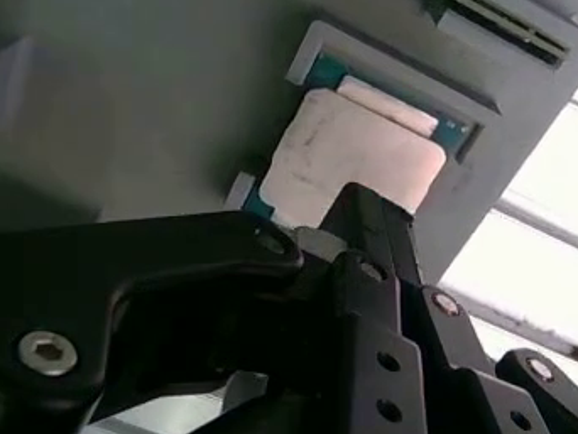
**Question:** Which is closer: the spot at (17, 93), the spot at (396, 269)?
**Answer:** The spot at (396, 269) is in front.

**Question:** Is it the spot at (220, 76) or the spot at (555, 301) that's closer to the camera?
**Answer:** The spot at (220, 76) is the nearer one.

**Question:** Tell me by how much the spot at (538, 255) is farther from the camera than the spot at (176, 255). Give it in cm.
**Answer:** It's 11.7 cm farther away.

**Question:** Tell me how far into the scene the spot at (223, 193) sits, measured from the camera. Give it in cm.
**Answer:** Looks like 20.9 cm.

